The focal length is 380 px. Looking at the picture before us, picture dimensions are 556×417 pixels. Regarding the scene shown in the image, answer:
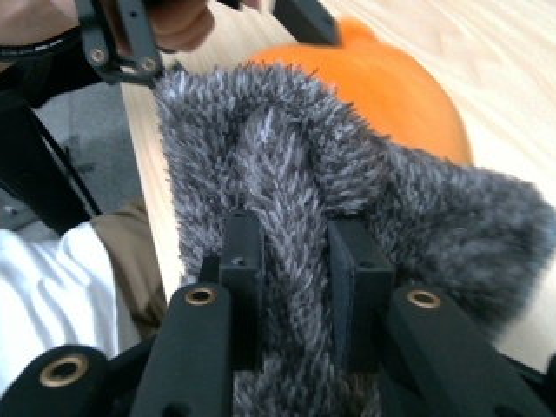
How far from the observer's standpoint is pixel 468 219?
9.5cm

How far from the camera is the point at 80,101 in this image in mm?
1607

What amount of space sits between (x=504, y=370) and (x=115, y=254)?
357mm

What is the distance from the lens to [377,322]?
0.075m

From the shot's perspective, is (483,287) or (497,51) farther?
(497,51)

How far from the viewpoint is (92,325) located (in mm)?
295

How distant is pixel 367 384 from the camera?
3.38 inches

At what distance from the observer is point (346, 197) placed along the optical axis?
89 millimetres

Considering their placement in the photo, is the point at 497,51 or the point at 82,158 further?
the point at 82,158

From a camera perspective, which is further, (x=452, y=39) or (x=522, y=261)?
(x=452, y=39)

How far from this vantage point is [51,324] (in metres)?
0.284

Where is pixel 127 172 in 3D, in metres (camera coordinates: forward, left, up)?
(1.305, 0.534, 0.127)

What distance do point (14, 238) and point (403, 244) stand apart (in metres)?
0.394

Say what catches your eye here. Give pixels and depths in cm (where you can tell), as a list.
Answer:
- cloth (344,200): 8.9 cm
- toy (379,86)

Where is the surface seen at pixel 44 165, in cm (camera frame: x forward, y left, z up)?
(44.5, 28.9, 5.3)

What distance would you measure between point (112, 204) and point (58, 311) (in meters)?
1.027

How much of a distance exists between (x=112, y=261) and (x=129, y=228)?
1.56 inches

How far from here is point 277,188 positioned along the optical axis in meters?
0.087
